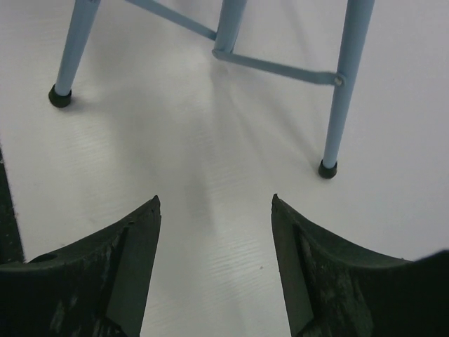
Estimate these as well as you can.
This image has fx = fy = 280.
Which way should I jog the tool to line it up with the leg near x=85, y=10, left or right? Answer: Easy: left.
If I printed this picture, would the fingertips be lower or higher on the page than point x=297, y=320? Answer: The fingertips are higher in the picture.
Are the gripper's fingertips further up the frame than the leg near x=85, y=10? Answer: No.
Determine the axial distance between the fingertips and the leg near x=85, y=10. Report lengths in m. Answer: About 0.111 m, forward only.
